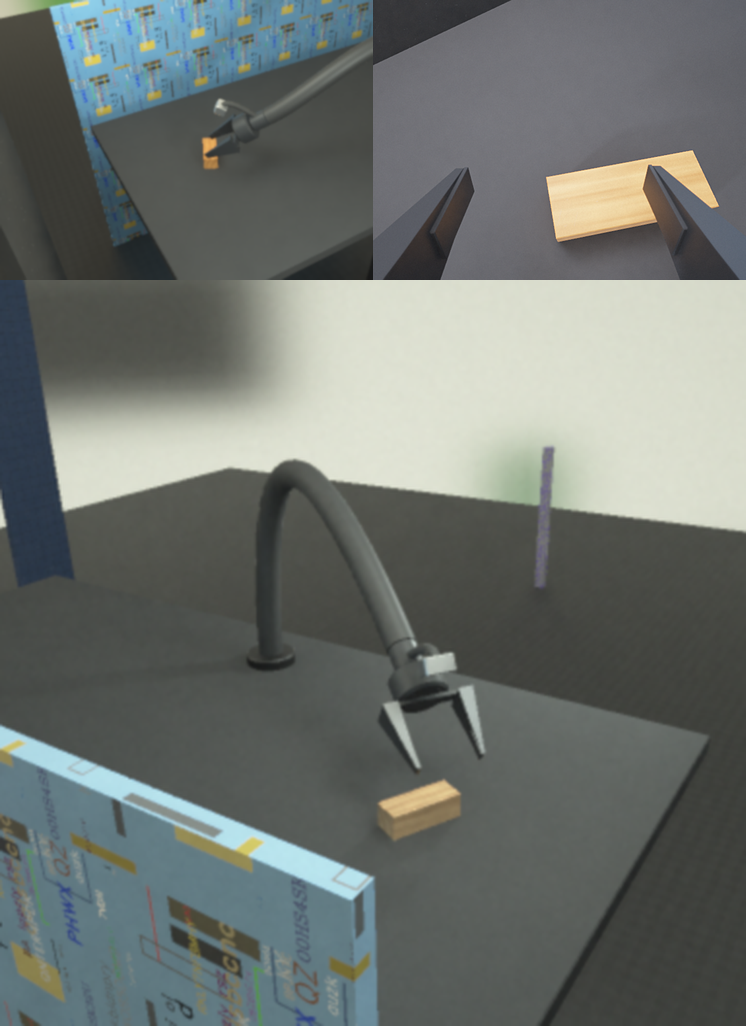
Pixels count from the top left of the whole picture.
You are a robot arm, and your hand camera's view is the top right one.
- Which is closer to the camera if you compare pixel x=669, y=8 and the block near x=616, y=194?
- The block near x=616, y=194
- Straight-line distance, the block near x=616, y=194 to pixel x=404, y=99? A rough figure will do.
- About 22 cm
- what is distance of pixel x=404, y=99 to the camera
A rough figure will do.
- About 23 cm
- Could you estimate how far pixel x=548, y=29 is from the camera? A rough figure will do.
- About 27 cm
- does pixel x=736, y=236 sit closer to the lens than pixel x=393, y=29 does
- Yes
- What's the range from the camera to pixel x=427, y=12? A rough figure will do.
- About 47 cm
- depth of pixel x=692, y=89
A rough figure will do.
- About 23 cm
